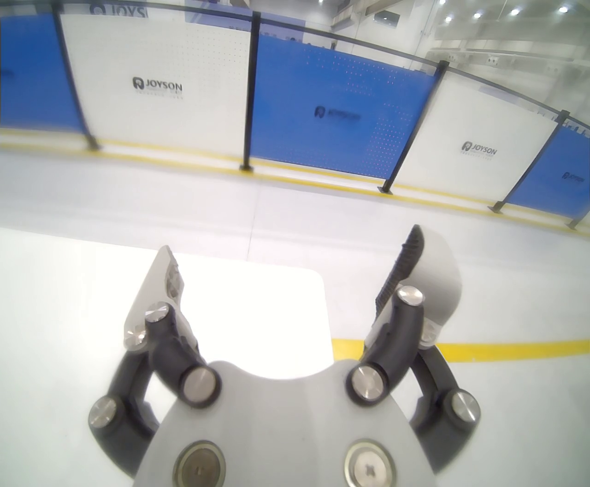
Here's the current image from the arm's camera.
Is the surface at (303, 262) in front of the surface at (303, 60), as seen from the camera? (Y/N)
Y.

What distance separates the surface at (200, 165) from the surface at (303, 60)? Round it.
4 ft.

depth from camera for the surface at (200, 165)
Round it.
7 ft.

Would you say the surface at (80, 308) is behind the surface at (395, 20), depth-wise, from the camera's view? (Y/N)
N.

Distance of the surface at (206, 191) from the lens? Round it.
6 ft.

Estimate the distance between the camera and the surface at (502, 282). Round it.
5 ft.

